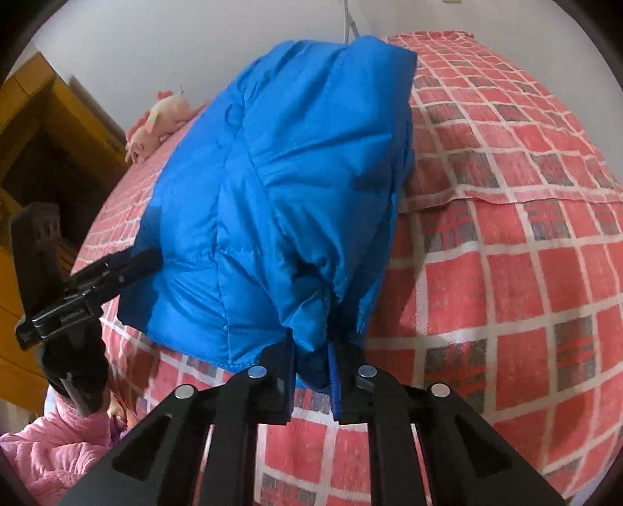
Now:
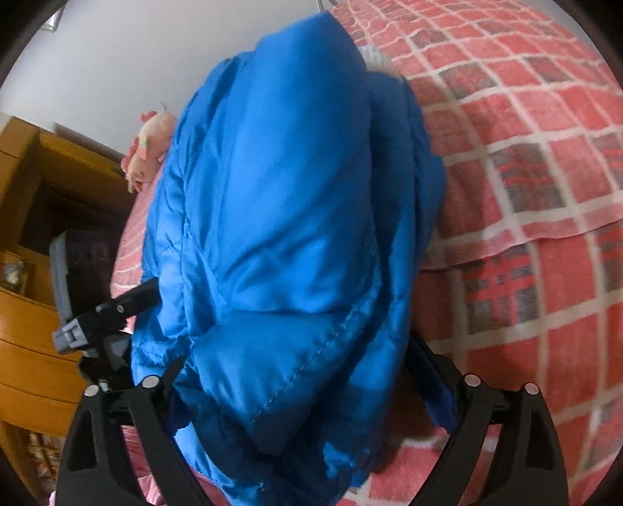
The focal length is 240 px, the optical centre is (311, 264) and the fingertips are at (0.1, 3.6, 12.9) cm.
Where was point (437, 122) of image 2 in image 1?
[415, 135]
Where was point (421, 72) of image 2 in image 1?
[413, 104]
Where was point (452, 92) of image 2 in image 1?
[430, 119]
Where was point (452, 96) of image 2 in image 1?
[429, 122]
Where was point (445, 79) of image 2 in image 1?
[428, 111]
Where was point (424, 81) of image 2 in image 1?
[414, 110]
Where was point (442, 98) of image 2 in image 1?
[423, 122]
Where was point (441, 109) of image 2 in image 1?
[421, 128]
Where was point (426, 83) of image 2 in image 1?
[414, 111]
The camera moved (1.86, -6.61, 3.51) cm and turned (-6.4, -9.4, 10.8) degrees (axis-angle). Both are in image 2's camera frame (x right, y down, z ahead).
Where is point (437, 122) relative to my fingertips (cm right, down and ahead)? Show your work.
In image 1: (415, 135)
Lens distortion: too large to triangulate
Estimated depth: about 11.5 cm
Right of the camera: about 7.9 cm
Down from the camera: about -8.9 cm
From the fingertips = (right, down, depth) - fingertips = (7.9, -8.9, 11.5) - (0.1, 3.6, 12.9) = (7.8, -12.5, -1.4) cm
Is that point where the fingertips would close? no
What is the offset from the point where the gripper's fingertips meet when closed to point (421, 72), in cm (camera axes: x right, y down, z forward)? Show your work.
In image 1: (413, 104)
Lens distortion: too large to triangulate
Estimated depth: about 13.0 cm
Right of the camera: about 8.9 cm
Down from the camera: about -15.4 cm
From the fingertips = (right, down, depth) - fingertips = (8.9, -15.4, 13.0) - (0.1, 3.6, 12.9) = (8.8, -19.0, 0.1) cm
Is that point where the fingertips would close? no
